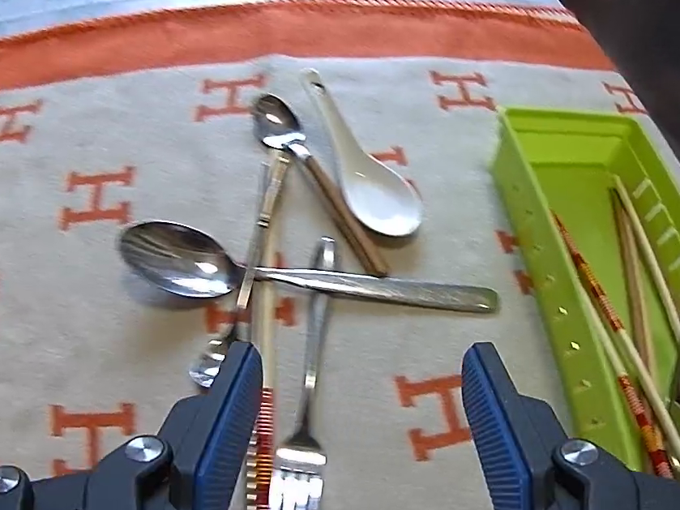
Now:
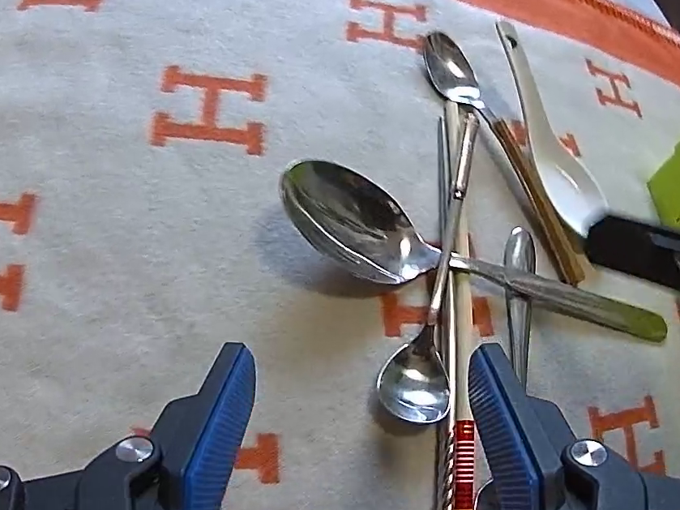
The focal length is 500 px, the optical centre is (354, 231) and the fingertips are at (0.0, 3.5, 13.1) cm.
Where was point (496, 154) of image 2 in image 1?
[310, 183]
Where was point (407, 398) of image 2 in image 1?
[211, 374]
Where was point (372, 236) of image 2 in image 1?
[189, 266]
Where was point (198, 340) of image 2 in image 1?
[87, 348]
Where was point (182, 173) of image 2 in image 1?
[79, 246]
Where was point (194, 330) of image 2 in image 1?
[86, 342]
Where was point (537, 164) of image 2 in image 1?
[344, 182]
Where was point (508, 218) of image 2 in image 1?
[319, 232]
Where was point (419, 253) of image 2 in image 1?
[227, 272]
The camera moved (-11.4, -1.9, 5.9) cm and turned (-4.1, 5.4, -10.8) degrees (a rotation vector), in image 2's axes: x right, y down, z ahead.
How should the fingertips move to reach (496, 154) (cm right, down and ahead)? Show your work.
Same point in image 1: (310, 183)
Lens distortion: small
Without the rotation = (310, 183) rotated by (4.1, -5.4, 10.8) degrees = (275, 134)
Parallax in x = 275 − 496 = -221 px
Pixels from centre = 275 − 354 = -79 px
Depth = (focal length × move right − pixels from centre × move ahead) / parallax = (500 × (-11.4) − (-79) × 5.9) / (-221) = (-5700 − (-466.1)) / (-221) = -5233.9 / (-221) = 23.7 cm
Right of the camera ≈ 7.0 cm
Down from the camera ≈ -3.8 cm
From the fingertips = (right, down, depth) − fingertips = (7.0, -3.8, 23.7) − (0.0, 3.5, 13.1) = (7.0, -7.3, 10.6) cm
Between the fingers? no
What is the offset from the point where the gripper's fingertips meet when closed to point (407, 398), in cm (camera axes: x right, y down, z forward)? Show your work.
Same point in image 1: (211, 374)
Lens distortion: small
Without the rotation = (211, 374) rotated by (4.1, -5.4, 10.8) degrees = (140, 306)
Parallax in x = 140 − 407 = -267 px
Pixels from centre = 140 − 354 = -214 px
Depth = (focal length × move right − pixels from centre × move ahead) / parallax = (500 × (-11.4) − (-214) × 5.9) / (-267) = (-5700 − (-1262.6)) / (-267) = -4437.4 / (-267) = 16.6 cm
Right of the camera ≈ 1.8 cm
Down from the camera ≈ 5.8 cm
From the fingertips = (right, down, depth) − fingertips = (1.8, 5.8, 16.6) − (0.0, 3.5, 13.1) = (1.8, 2.3, 3.5) cm
Between the fingers? no
